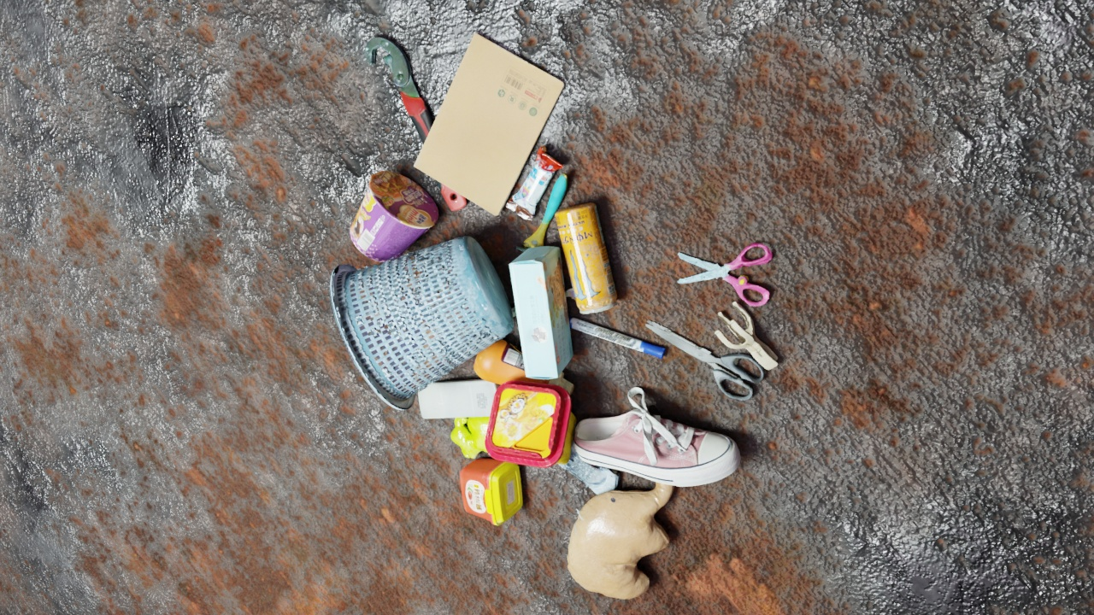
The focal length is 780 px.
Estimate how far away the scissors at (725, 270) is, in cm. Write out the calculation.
Edge pixels: (677, 256), (772, 256)
Physical size across the line of sight ≈ 12.6 cm
Apparent size = 772 - 677 = 95 px
Distance = focal length * physical size / apparent size = 780 * 12.6 / 95 = 103.5 cm
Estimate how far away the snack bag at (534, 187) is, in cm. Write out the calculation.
Edge pixels: (545, 147), (508, 209)
Physical size across the line of sight ≈ 10.2 cm
Apparent size = sqrt((545 - 508)^2 + (209 - 147)^2) = 72 px
Distance = focal length * physical size / apparent size = 780 * 10.2 / 72 = 110.5 cm
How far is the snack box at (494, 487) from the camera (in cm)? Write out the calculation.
Edge pixels: (493, 459), (493, 524)
Physical size across the line of sight ≈ 10.2 cm
Apparent size = 524 - 459 = 65 px
Distance = focal length * physical size / apparent size = 780 * 10.2 / 65 = 122.4 cm
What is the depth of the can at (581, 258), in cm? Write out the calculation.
Edge pixels: (573, 206), (597, 312)
Physical size across the line of sight ≈ 15.0 cm
Apparent size = sqrt((597 - 573)^2 + (312 - 206)^2) = 109 px
Distance = focal length * physical size / apparent size = 780 * 15.0 / 109 = 107.3 cm
